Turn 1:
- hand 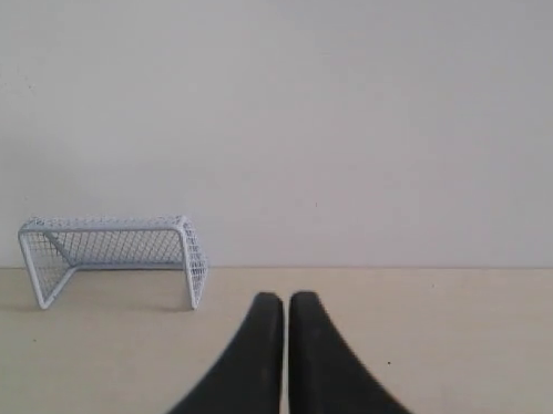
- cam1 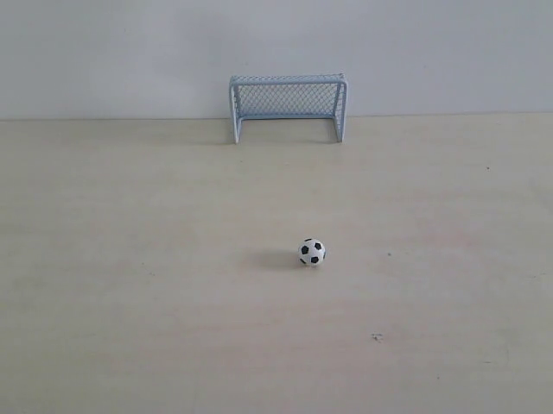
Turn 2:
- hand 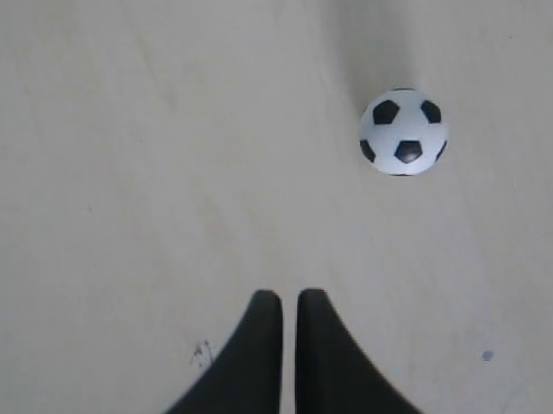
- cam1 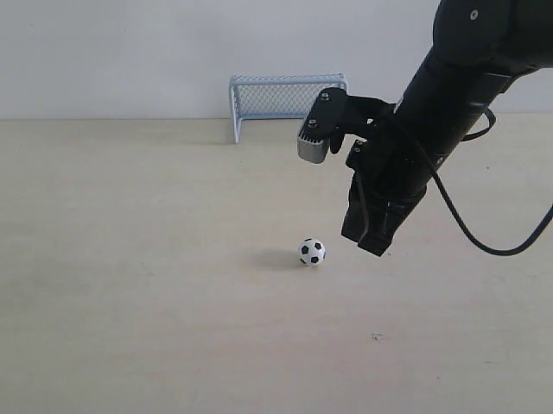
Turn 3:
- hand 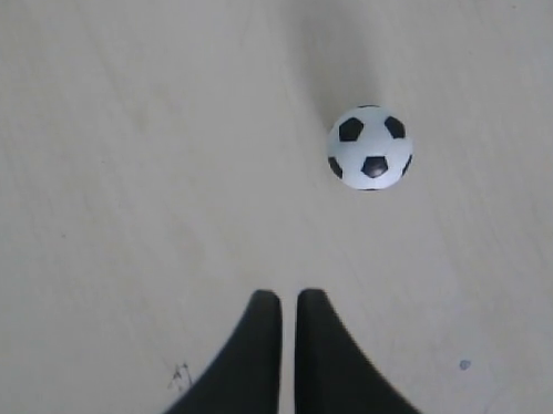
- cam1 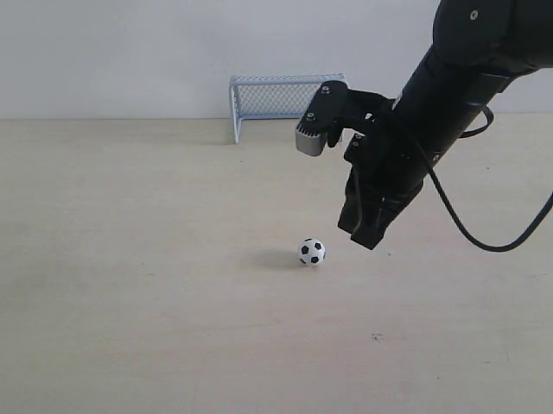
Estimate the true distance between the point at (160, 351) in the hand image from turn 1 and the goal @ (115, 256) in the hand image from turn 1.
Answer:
About 0.184 meters.
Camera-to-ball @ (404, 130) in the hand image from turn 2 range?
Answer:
About 0.204 meters.
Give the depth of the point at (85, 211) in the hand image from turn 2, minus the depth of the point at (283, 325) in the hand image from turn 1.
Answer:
0.146 meters.
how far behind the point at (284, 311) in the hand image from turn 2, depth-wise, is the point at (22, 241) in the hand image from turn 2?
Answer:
About 0.143 meters.
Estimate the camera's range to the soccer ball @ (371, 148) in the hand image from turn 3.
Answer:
About 0.209 meters.
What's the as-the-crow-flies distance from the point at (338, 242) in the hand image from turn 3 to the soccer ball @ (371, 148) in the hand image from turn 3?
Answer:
About 0.054 meters.
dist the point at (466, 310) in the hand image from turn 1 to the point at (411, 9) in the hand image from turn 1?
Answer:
About 0.356 meters.
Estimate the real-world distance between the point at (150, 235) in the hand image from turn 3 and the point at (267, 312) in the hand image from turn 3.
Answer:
About 0.152 meters.
